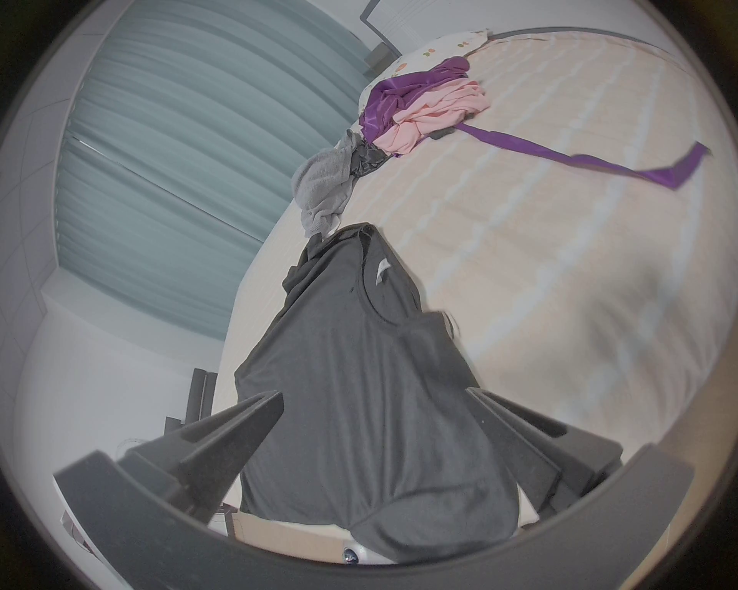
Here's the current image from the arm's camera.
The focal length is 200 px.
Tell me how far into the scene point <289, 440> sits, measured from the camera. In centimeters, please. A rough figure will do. roughly 25 cm
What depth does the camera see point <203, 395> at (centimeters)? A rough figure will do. roughly 168 cm
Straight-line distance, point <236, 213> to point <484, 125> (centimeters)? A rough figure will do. roughly 173 cm
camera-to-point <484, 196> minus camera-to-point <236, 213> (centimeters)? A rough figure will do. roughly -118 cm
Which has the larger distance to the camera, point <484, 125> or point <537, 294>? point <484, 125>
